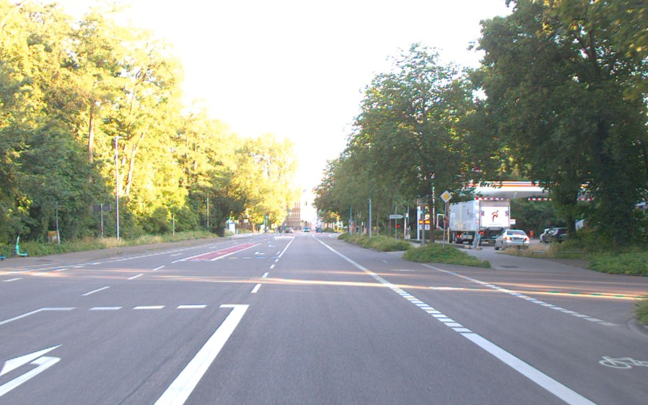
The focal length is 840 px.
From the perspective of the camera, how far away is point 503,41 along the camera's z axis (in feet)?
125

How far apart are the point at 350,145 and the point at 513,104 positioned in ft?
26.7

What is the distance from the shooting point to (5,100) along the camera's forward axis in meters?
40.7

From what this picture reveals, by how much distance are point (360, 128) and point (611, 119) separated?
463 inches

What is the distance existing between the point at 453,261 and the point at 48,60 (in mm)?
41203

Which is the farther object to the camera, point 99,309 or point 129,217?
point 129,217

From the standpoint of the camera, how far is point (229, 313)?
48.7 ft

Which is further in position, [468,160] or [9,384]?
[468,160]

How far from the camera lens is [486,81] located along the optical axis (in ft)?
144

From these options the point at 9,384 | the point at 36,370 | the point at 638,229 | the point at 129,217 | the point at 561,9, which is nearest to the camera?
the point at 9,384

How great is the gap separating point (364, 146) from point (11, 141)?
54.6ft

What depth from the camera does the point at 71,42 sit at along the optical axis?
7444 cm

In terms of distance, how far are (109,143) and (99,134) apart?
3843mm

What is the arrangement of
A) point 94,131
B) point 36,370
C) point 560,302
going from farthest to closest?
1. point 94,131
2. point 560,302
3. point 36,370

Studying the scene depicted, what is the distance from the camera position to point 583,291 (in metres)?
21.8

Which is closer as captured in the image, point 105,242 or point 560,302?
point 560,302

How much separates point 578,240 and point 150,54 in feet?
146

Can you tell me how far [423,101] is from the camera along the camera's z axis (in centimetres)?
4217

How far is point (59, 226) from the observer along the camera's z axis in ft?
185

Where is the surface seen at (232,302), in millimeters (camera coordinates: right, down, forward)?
(-1875, 1937, 17118)

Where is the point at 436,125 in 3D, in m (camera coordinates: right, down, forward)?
(5.22, -3.40, 39.08)

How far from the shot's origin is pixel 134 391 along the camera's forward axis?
7768 millimetres

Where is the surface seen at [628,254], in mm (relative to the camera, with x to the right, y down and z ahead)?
(11758, 1918, 32446)
